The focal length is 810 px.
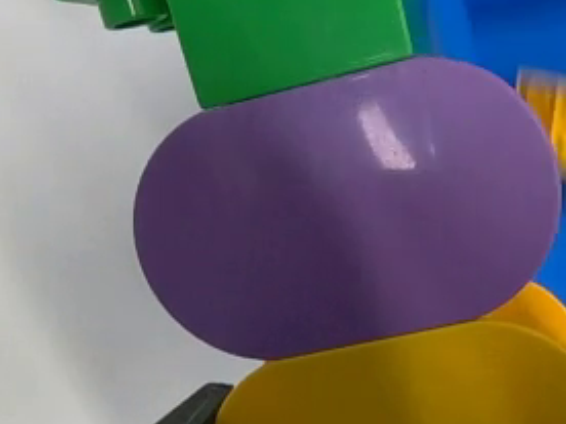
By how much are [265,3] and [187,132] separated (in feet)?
0.068

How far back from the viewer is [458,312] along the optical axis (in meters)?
0.112

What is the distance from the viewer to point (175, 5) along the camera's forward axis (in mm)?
117

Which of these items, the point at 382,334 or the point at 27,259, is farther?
the point at 27,259

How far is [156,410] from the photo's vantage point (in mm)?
312

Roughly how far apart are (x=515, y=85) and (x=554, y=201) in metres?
0.224

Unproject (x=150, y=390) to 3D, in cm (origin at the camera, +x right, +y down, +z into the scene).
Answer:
(-4.9, 6.8, 31.3)

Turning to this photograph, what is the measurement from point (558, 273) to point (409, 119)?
224 mm

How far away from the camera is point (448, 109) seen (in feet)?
0.356

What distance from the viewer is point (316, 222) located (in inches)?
4.52

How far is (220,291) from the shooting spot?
12.0 centimetres

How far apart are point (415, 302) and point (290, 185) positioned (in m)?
0.024

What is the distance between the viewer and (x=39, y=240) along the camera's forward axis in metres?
0.319

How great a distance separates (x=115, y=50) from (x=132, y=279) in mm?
87

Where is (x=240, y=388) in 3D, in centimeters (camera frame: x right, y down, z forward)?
(-0.6, 2.7, 12.3)

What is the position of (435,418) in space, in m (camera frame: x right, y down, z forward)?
(0.022, 0.031, 0.116)

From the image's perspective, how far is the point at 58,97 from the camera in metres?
0.324

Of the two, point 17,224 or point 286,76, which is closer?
point 286,76

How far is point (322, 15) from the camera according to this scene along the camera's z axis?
0.366 feet

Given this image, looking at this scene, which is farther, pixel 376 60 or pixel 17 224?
pixel 17 224

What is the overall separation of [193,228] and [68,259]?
0.688 feet
